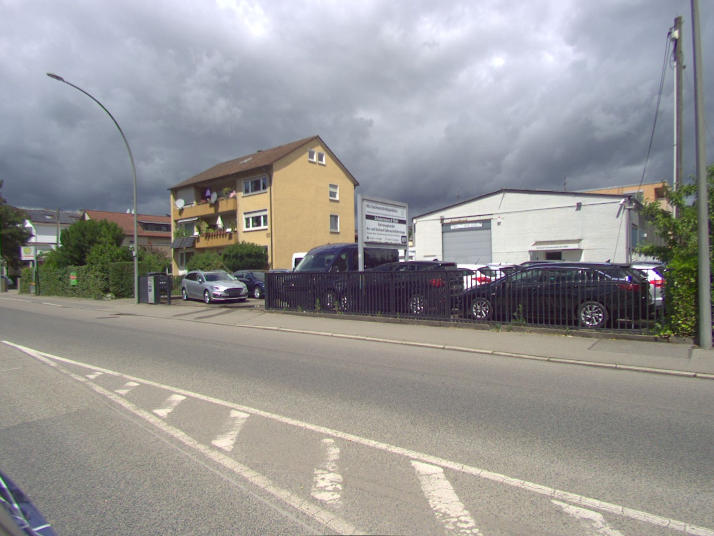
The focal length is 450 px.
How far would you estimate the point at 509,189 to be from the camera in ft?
102

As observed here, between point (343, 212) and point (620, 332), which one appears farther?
point (343, 212)

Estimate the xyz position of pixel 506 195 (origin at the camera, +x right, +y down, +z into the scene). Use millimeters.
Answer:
(10515, -4953, 31214)

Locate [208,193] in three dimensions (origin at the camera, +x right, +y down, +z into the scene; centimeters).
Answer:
(-1282, -626, 3840)

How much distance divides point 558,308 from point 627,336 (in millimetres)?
1411

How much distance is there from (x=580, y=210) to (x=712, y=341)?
22.4 meters

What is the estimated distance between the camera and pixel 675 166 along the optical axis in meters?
9.43

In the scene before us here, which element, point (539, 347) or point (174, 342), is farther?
point (174, 342)

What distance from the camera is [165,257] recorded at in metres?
42.0

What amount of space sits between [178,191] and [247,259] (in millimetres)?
15325

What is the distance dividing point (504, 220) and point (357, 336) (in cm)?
2378

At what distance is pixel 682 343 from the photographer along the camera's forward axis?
320 inches

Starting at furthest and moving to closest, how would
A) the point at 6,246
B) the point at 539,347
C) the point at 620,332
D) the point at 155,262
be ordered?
the point at 6,246 > the point at 155,262 > the point at 620,332 > the point at 539,347

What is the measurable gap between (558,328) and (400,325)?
3.89 metres

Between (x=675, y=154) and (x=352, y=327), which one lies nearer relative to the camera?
(x=675, y=154)

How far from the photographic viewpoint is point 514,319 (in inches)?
396

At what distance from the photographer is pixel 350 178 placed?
4070 centimetres

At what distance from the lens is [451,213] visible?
111 ft

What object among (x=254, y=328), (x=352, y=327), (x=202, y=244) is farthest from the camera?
(x=202, y=244)

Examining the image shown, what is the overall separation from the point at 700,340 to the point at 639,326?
154cm

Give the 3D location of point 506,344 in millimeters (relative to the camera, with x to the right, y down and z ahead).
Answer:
(2952, 1466, 8803)

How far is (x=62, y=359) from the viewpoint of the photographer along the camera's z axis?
25.7 ft

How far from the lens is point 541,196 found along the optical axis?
2974 cm
